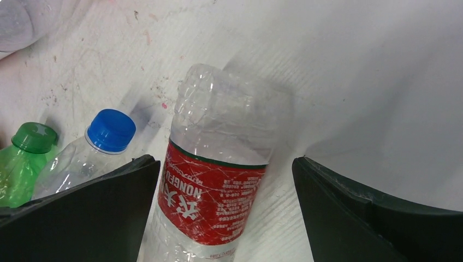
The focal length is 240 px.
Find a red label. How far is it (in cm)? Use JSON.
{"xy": [208, 189], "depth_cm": 12.0}
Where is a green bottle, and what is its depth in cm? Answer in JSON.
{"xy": [24, 156], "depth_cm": 22.9}
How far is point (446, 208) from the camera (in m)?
0.136
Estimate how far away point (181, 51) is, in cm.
17.7
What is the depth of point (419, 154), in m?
0.136
